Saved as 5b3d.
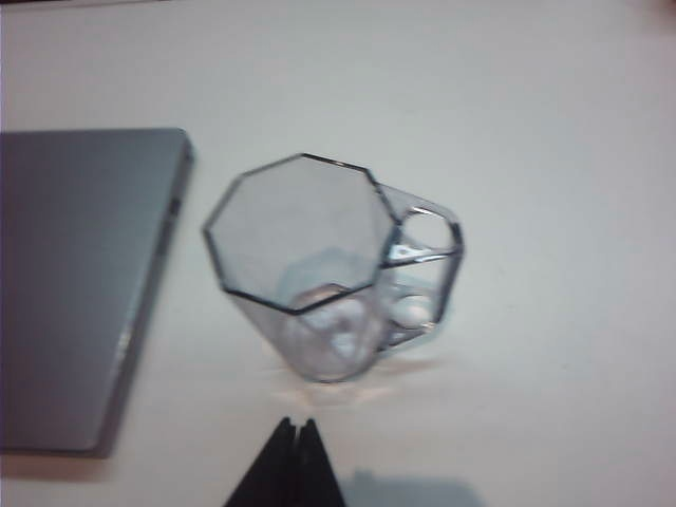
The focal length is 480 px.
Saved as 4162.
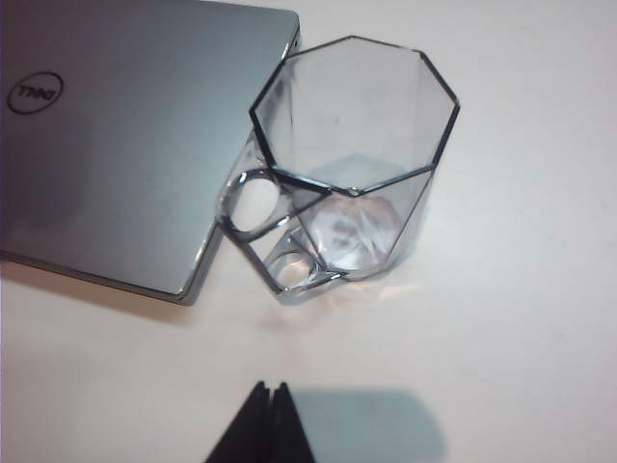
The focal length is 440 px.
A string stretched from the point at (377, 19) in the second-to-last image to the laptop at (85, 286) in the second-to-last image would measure 34.1 centimetres.
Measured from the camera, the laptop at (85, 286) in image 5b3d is 28.7 centimetres away.
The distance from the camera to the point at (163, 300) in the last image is 24.4 centimetres.
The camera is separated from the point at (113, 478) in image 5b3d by 24.6 centimetres.
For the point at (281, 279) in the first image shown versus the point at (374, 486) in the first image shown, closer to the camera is the point at (374, 486) in the first image shown.
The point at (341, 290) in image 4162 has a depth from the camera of 24.4 centimetres.
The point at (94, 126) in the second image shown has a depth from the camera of 28.7 centimetres.
